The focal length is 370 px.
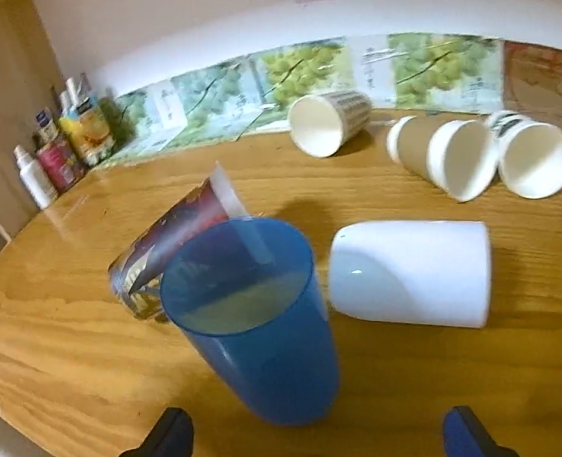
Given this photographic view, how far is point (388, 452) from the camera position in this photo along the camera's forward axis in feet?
0.513

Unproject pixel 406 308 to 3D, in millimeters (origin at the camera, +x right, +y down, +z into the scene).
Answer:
(68, 42, 192)

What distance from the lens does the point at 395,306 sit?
0.636ft

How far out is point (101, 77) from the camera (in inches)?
24.99

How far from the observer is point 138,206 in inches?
17.66

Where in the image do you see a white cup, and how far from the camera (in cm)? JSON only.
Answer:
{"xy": [413, 272], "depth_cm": 18.8}

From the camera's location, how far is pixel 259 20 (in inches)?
19.42

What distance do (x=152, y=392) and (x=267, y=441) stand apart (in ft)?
0.307

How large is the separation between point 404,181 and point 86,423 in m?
0.340

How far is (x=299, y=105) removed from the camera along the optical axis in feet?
1.294

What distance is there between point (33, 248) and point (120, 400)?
0.387 metres

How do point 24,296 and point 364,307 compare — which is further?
point 24,296

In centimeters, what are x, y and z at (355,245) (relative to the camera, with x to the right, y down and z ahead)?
(4.2, 0.9, 20.9)

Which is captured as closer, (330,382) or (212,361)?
(212,361)

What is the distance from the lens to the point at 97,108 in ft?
2.058

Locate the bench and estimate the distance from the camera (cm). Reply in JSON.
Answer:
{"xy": [555, 368], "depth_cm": 16.0}

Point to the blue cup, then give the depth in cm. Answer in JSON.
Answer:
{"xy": [254, 320], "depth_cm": 12.8}

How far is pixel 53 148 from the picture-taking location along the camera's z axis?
587mm

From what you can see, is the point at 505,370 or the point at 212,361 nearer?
the point at 212,361

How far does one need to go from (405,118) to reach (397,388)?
249 millimetres
